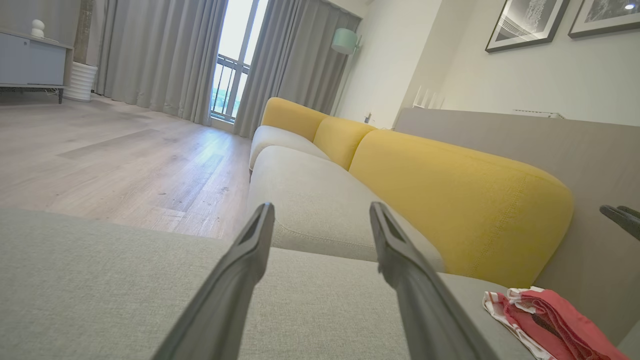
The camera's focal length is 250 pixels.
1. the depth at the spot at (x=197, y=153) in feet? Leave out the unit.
6.7
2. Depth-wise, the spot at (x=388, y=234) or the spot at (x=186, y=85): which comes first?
spot at (x=388, y=234)
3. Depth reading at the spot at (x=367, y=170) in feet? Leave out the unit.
4.7
